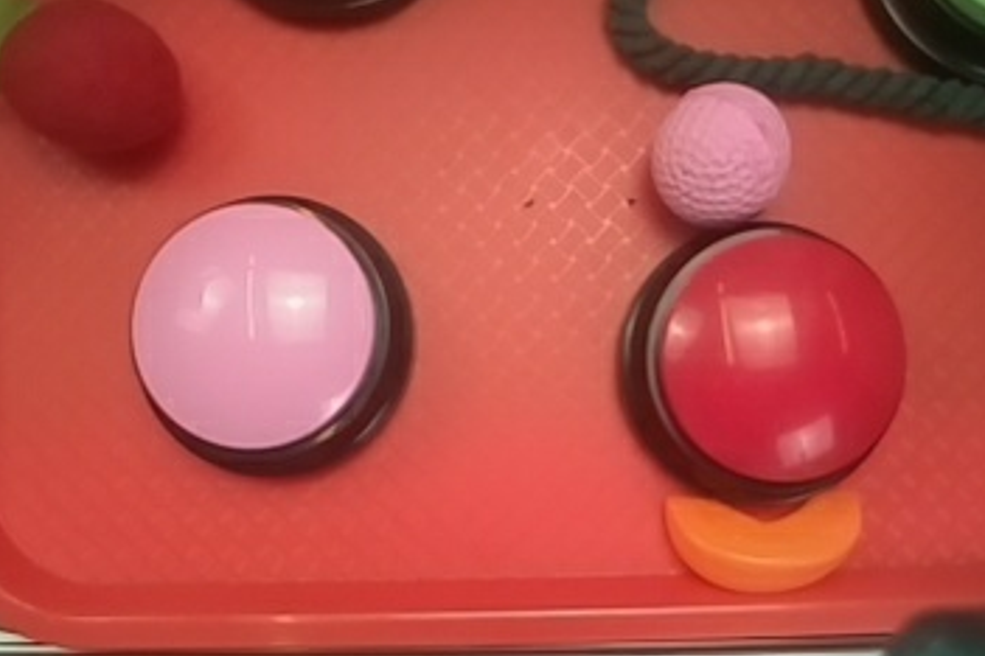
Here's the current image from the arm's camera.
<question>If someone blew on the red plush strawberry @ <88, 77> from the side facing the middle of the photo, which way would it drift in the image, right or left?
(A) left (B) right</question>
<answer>(A) left</answer>
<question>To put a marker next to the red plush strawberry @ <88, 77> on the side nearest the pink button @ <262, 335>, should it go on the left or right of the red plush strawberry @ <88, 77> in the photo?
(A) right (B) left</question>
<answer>(A) right</answer>
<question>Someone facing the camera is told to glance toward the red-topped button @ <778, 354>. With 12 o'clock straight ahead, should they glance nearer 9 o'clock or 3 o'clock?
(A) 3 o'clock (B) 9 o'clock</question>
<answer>(B) 9 o'clock</answer>
